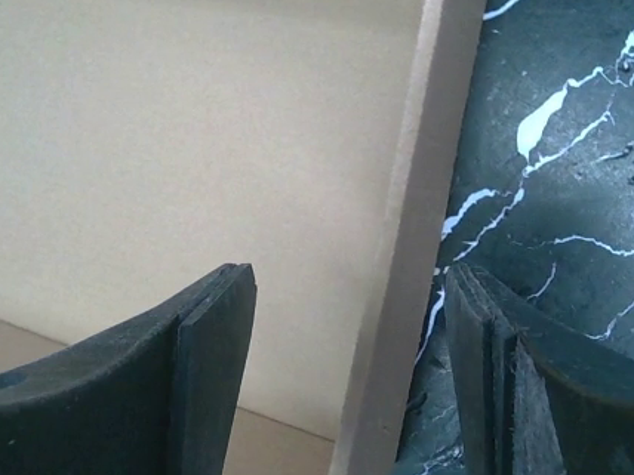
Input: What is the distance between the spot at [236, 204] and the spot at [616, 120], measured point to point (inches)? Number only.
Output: 5.9
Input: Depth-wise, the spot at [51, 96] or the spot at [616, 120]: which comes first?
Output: spot at [616, 120]
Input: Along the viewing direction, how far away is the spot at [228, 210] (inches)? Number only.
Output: 9.8
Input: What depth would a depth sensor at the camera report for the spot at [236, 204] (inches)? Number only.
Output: 9.7
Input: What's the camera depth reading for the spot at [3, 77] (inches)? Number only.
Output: 11.8
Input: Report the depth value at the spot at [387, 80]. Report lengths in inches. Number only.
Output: 8.6
